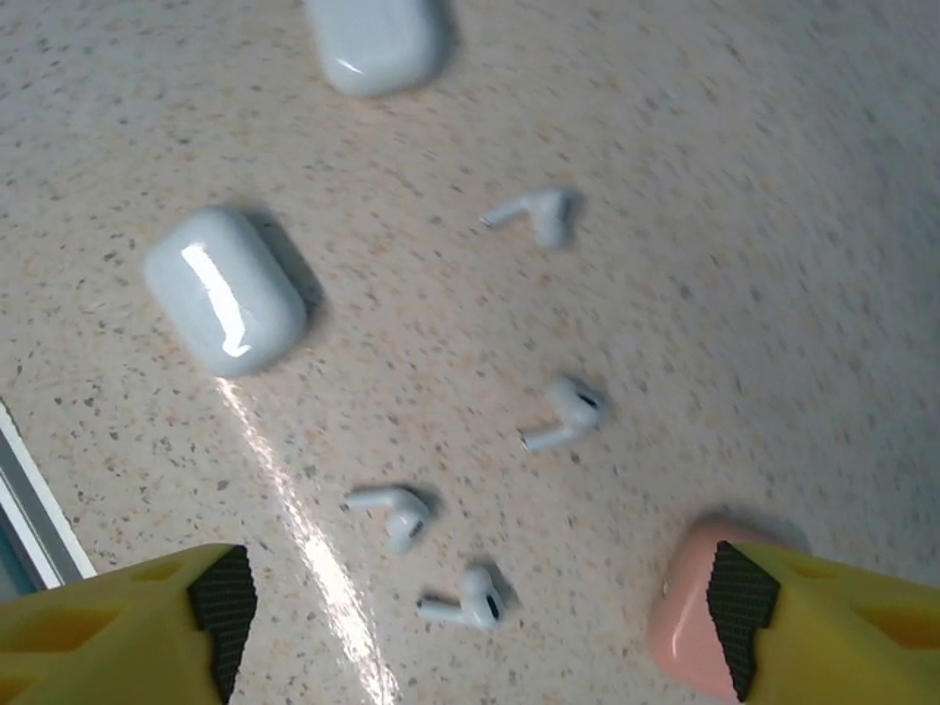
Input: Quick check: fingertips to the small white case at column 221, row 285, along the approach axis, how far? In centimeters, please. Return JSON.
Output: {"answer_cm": 12.5}
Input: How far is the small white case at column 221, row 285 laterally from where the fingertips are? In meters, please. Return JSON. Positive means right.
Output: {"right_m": -0.091}
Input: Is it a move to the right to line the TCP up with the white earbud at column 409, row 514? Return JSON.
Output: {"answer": false}
